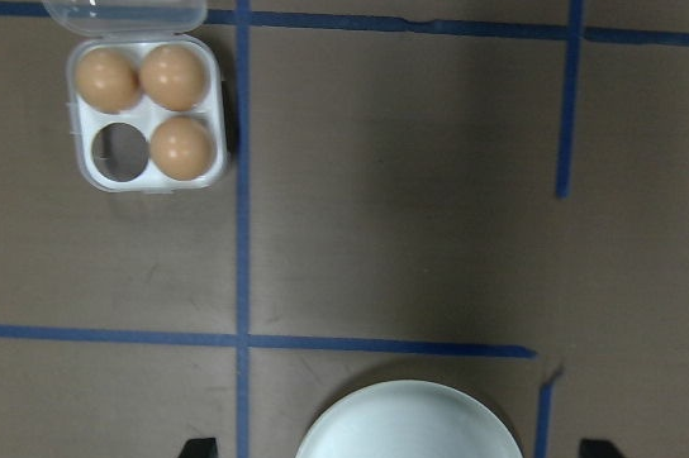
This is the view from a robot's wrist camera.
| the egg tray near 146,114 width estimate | 102 mm |
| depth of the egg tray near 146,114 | 402 mm |
